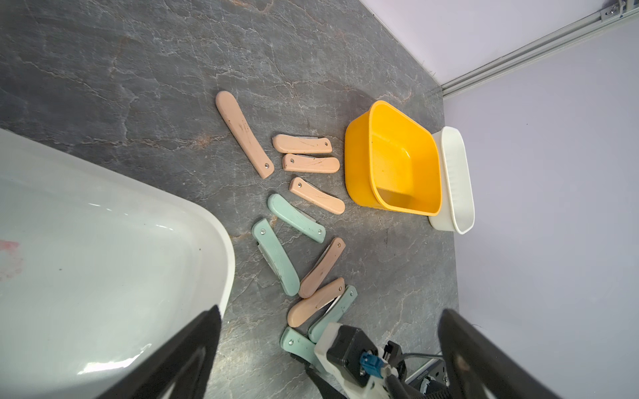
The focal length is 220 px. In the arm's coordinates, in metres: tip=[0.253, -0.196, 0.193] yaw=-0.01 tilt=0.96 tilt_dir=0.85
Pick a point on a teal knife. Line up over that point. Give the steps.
Teal knife: at (269, 245)
Where the gripper would land: (224, 288)
Offset right in the picture ≈ 0.068 m
Offset up in the picture ≈ 0.030 m
Picture right, in the arm's axes = (cos(yaw), sin(yaw)) = (cos(-0.01), sin(-0.01)) = (1.000, -0.010)
Picture up, in the arm's axes = (-sin(yaw), cos(yaw)) = (0.010, 1.000)
Move = offset right * picture right + offset up * picture up = 0.068 * (1.000, -0.010) + 0.030 * (0.010, 1.000) = (0.068, 0.029) m
Target = tip + move = (0.253, -0.196) + (0.068, 0.029) = (0.321, -0.167) m
Length of the move = sqrt(0.068^2 + 0.029^2) = 0.074 m
Already lined up (within 0.02 m)? 0.074 >= 0.02, so no
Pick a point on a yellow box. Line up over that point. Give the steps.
Yellow box: at (391, 155)
Where the gripper would land: (224, 288)
Offset right in the picture ≈ 0.346 m
Offset up in the picture ≈ 0.206 m
Picture right, in the arm's axes = (cos(yaw), sin(yaw)) = (cos(-0.01), sin(-0.01)) = (1.000, -0.010)
Picture up, in the arm's axes = (-sin(yaw), cos(yaw)) = (0.010, 1.000)
Move = offset right * picture right + offset up * picture up = 0.346 * (1.000, -0.010) + 0.206 * (0.010, 1.000) = (0.348, 0.203) m
Target = tip + move = (0.253, -0.196) + (0.348, 0.203) = (0.601, 0.007) m
Length of the move = sqrt(0.348^2 + 0.203^2) = 0.403 m
Already lined up (within 0.02 m)? 0.403 >= 0.02, so no
